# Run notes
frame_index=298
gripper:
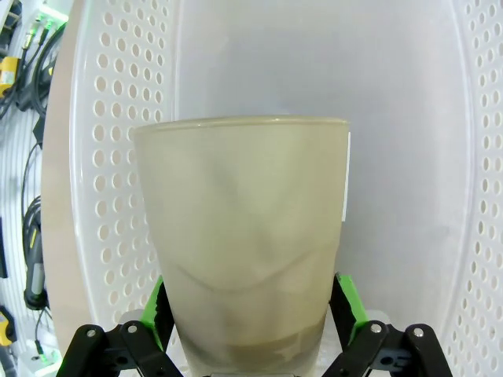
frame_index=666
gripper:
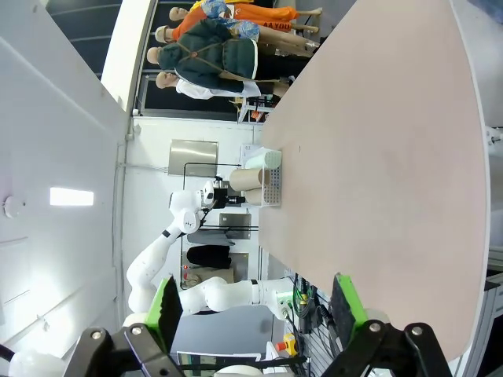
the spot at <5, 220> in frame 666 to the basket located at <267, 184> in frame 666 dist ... 1856 mm
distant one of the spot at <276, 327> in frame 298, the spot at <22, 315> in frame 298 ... the spot at <22, 315> in frame 298
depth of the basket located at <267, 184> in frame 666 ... 965 mm
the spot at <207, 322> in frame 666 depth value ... 4298 mm
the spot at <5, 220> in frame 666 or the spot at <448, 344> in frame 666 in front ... the spot at <448, 344> in frame 666
